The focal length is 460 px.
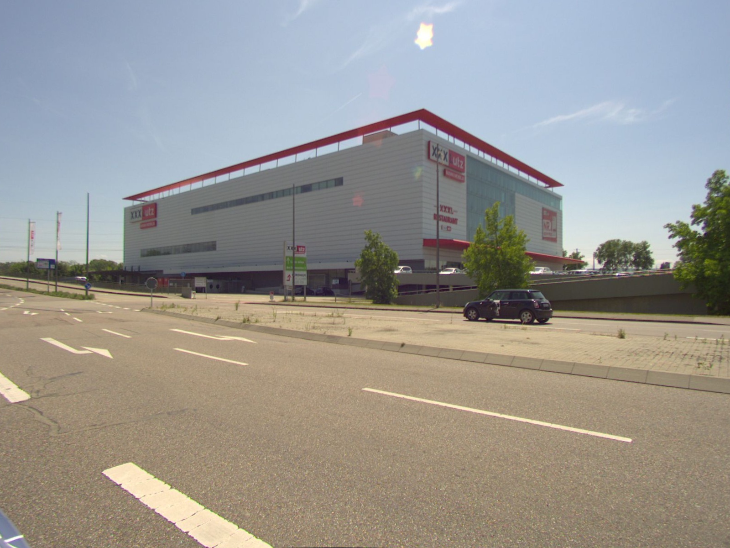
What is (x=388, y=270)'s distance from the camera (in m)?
41.7

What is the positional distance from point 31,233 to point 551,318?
80.4m

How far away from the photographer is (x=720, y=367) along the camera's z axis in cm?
685

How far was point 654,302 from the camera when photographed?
103ft

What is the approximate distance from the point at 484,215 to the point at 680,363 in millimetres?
27513

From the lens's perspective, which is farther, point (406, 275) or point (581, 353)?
point (406, 275)

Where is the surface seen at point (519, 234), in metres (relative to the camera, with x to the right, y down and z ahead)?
(11.10, -2.73, 33.54)

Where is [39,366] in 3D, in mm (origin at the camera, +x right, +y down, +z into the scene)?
(-5841, 1604, 7830)

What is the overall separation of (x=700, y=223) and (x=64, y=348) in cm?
3153

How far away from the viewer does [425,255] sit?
252 ft

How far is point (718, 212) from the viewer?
2526 centimetres

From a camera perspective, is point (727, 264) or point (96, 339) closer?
point (96, 339)

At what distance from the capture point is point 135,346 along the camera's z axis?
10.5m

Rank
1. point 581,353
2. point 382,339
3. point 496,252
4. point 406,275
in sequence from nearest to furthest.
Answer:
point 581,353
point 382,339
point 496,252
point 406,275

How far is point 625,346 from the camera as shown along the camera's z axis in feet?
31.4

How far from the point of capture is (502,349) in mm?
9050

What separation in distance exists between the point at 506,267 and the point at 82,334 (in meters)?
27.0

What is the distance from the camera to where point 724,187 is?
26.8 metres

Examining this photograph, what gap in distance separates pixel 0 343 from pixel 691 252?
3321 cm

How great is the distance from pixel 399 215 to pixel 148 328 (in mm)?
66221

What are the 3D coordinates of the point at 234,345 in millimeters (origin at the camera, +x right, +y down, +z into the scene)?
(-3198, 1688, 10990)

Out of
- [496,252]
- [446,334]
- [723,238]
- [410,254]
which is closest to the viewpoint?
[446,334]

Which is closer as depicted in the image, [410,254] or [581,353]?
[581,353]
